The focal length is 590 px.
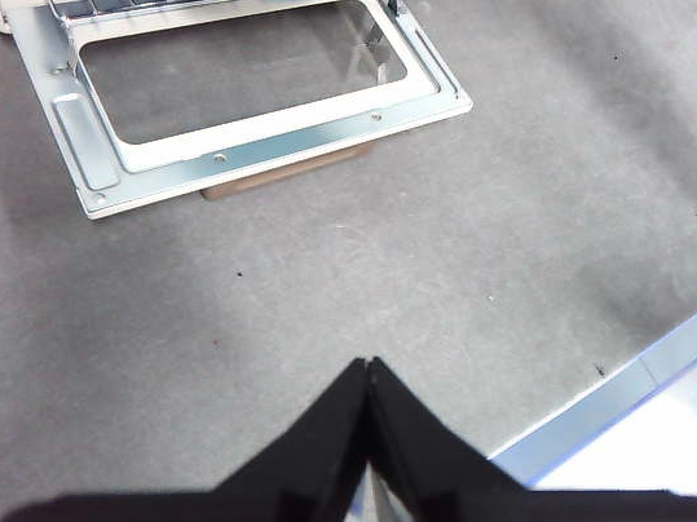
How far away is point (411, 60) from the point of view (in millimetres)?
469

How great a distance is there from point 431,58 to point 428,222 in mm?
136

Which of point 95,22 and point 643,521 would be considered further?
point 95,22

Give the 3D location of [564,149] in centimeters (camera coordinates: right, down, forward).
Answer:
(19.4, -10.1, 52.2)

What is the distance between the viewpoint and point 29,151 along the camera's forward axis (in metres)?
0.396

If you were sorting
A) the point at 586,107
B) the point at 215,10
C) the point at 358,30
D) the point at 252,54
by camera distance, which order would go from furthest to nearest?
the point at 586,107 → the point at 358,30 → the point at 252,54 → the point at 215,10

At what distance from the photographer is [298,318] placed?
1.288ft

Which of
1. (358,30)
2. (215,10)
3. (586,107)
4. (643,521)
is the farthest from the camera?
(586,107)

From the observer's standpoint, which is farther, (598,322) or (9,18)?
(598,322)

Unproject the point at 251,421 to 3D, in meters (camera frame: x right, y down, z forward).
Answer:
(-0.058, 0.097, 0.358)

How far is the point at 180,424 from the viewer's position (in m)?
0.347

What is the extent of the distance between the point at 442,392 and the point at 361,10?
13.59 inches

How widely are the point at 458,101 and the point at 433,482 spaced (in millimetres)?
414

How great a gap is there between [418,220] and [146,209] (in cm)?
19.6

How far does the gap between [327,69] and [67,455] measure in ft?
1.120

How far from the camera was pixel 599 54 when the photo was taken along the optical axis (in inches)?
23.22

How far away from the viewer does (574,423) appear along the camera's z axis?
1.354 ft

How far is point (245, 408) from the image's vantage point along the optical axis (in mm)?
360

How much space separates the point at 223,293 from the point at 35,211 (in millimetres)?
128

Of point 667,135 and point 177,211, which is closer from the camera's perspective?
point 177,211

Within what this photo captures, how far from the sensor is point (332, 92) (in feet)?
1.583

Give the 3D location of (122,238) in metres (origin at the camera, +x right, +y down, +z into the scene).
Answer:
(-0.147, -0.015, 0.387)

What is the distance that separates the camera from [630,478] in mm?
411
